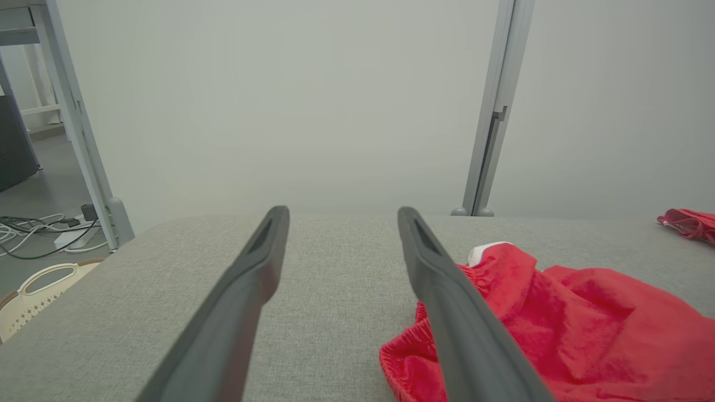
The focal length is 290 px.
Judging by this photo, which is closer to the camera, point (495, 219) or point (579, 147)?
point (495, 219)

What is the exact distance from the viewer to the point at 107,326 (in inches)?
10.22

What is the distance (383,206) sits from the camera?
78.7 centimetres

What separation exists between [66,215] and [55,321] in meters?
1.400

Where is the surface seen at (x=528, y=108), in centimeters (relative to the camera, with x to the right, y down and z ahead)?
(39.7, -21.5, 66.3)

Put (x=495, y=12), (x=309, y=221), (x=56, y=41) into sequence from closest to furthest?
(x=309, y=221)
(x=495, y=12)
(x=56, y=41)

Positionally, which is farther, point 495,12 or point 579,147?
point 579,147

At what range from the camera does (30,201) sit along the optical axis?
53.50 inches

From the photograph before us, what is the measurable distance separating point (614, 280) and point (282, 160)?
67.6 cm

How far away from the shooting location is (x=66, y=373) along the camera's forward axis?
21.6 centimetres

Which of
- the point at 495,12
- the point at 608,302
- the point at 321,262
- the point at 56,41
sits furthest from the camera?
the point at 56,41

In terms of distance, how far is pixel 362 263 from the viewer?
1.130 ft

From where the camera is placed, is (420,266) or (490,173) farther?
(490,173)

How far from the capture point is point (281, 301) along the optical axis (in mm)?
287

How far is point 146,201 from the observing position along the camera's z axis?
82.1 cm

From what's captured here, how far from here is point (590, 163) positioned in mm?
712

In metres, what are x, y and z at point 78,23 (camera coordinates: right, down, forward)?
(-0.655, -0.419, 0.616)

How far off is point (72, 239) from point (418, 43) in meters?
1.434

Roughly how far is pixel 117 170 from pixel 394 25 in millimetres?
835

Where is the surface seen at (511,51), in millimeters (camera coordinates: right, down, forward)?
(334, -326, 614)

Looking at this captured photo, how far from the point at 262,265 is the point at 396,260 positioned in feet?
0.946

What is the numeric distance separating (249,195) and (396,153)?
0.417 m

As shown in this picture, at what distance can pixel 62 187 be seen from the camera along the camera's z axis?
1553 mm
